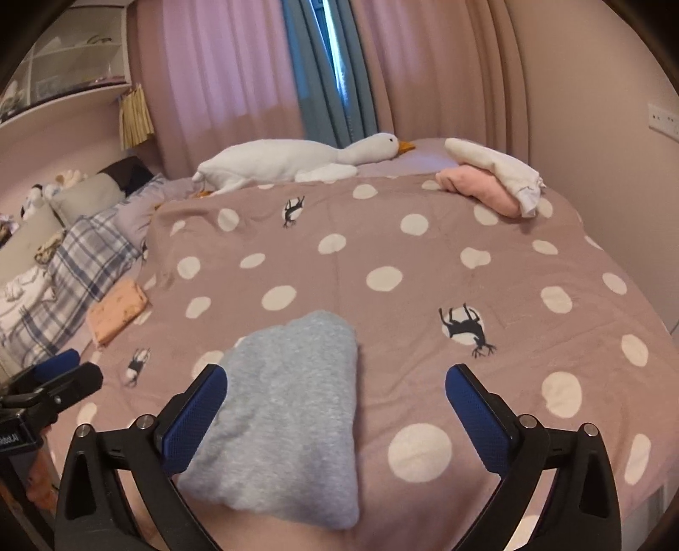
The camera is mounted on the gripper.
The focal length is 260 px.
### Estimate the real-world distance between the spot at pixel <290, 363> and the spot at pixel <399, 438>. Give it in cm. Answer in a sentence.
The spot at pixel <399, 438> lies at a distance from the spot at pixel <290, 363> of about 14.2 cm.

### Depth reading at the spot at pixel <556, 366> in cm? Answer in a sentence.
From where the picture was taken, the spot at pixel <556, 366> is about 24.0 cm away.

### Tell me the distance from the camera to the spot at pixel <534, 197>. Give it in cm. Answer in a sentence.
The distance between the lens and the spot at pixel <534, 197> is 44.2 cm.

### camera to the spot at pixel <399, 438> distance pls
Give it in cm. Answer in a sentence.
Seen from the camera, the spot at pixel <399, 438> lies at a depth of 23.4 cm.

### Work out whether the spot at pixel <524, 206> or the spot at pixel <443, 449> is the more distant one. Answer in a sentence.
Out of the spot at pixel <524, 206> and the spot at pixel <443, 449>, the one further from the camera is the spot at pixel <524, 206>.

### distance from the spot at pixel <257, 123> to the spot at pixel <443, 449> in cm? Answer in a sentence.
Taking depth into account, the spot at pixel <257, 123> and the spot at pixel <443, 449> are 145.9 cm apart.

